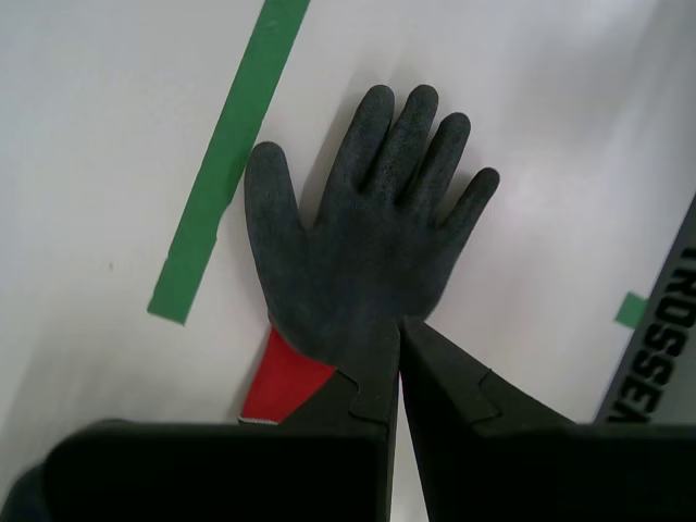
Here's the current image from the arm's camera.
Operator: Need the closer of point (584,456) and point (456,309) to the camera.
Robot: Point (584,456)
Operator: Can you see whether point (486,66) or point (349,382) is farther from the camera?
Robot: Point (486,66)
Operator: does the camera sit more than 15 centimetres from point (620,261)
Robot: Yes
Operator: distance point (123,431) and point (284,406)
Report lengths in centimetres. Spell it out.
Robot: Twenty-six centimetres
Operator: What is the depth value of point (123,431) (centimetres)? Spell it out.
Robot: Three centimetres
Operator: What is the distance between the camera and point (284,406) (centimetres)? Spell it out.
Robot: Twenty-eight centimetres
